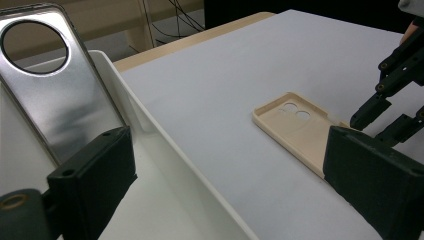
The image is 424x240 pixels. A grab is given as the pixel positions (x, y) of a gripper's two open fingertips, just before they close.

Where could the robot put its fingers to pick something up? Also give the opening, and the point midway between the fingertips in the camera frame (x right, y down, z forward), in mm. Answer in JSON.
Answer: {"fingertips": [[263, 97], [285, 111]], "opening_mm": 43, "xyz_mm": [88, -23, 306]}

